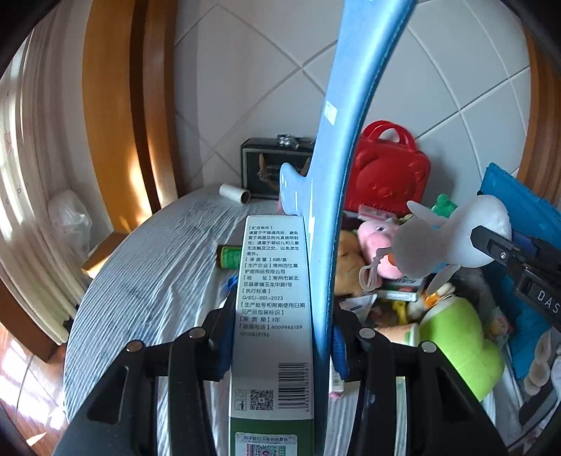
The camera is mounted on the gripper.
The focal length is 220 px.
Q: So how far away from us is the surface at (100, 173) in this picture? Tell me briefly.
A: The camera is 59.4 cm from the surface at (100, 173).
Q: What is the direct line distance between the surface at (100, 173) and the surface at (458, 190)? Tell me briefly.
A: Estimated: 142.2 cm.
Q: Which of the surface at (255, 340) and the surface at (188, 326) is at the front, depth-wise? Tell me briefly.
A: The surface at (255, 340) is the nearer one.
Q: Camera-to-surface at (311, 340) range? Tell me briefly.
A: 8.7 cm, roughly.
